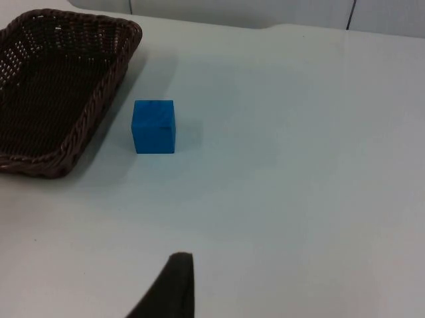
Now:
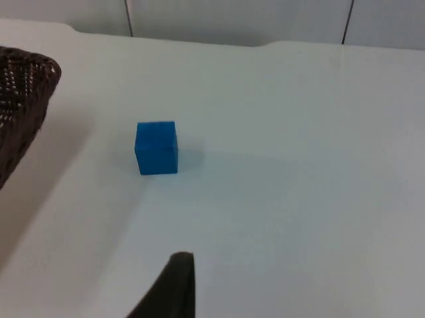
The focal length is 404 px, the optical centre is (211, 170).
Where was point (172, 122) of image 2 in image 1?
[171, 101]
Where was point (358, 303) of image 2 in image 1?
[353, 289]
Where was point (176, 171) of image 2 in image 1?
[173, 151]
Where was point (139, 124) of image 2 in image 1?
[136, 102]
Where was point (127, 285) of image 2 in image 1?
[119, 263]
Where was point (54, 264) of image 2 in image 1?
[45, 240]
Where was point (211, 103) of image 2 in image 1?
[211, 84]
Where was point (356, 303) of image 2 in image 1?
[350, 289]
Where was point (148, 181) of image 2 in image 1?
[144, 160]
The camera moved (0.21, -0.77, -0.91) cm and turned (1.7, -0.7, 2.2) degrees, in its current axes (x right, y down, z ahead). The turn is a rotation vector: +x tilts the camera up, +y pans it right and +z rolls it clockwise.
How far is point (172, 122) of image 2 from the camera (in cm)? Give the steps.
Same point in image 1: (171, 101)
Lens distortion: small
With the camera's turn undone = (171, 101) rotated by (-1.7, 0.7, -2.2) degrees = (174, 115)
Disparity in y = 115 - 122 = -7 px, too small to triangulate
Depth by eye ≈ 51.0 cm
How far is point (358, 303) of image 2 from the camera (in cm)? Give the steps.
Same point in image 1: (353, 289)
Lens distortion: small
With the camera's turn undone = (353, 289) rotated by (-1.7, 0.7, -2.2) degrees = (365, 297)
Disparity in x = 365 - 358 = 7 px, too small to triangulate
Depth by eye ≈ 39.9 cm
